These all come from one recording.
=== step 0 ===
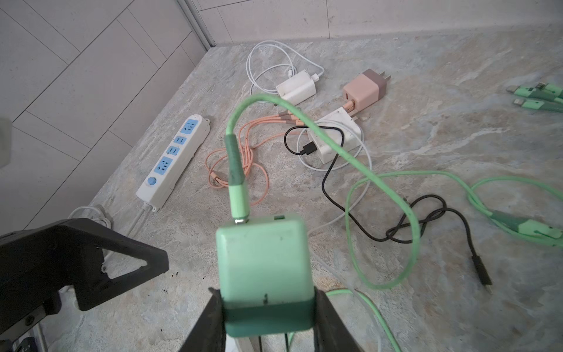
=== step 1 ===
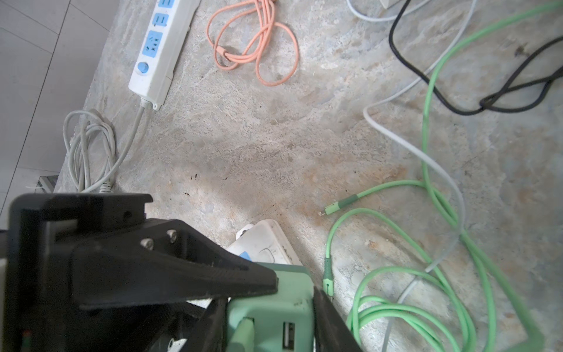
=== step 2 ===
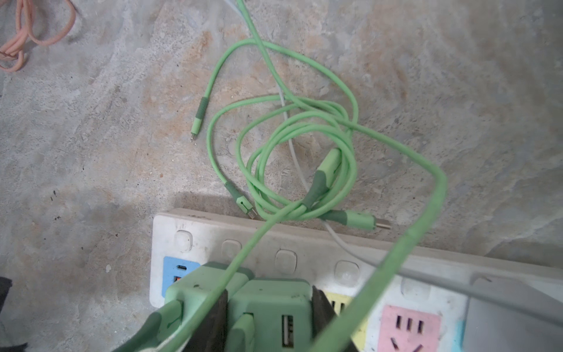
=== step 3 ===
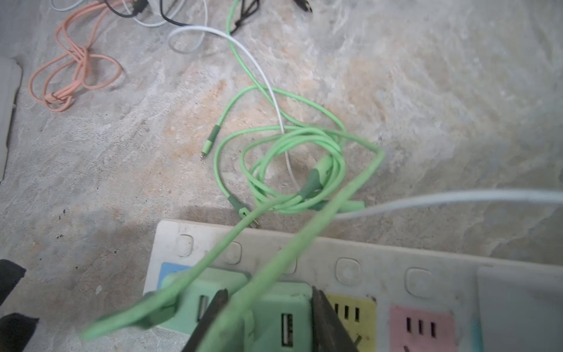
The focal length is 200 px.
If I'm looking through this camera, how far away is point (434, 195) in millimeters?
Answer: 156 mm.
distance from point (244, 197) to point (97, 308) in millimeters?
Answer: 183 mm.
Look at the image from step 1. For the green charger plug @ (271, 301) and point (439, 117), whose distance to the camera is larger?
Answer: Point (439, 117).
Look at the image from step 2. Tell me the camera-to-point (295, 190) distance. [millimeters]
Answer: 169 mm.
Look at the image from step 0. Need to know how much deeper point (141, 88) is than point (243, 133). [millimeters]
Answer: 172 mm.
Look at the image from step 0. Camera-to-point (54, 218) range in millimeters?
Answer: 485 mm.
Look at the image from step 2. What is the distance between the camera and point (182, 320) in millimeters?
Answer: 108 mm.
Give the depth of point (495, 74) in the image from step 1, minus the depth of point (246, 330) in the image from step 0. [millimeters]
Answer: 69 mm.
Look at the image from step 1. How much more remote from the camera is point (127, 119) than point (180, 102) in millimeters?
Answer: 50 mm.
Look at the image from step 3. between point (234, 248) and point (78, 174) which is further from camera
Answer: Point (78, 174).
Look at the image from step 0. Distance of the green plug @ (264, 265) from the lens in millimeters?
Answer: 83 mm.
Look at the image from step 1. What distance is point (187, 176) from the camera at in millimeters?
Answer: 275 mm.
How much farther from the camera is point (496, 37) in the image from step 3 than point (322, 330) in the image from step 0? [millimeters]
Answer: 97 mm.
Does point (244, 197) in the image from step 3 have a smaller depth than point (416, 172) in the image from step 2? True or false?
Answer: False.
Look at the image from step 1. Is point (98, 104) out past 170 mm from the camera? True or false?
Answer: True.
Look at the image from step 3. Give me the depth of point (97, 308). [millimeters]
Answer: 199 mm.
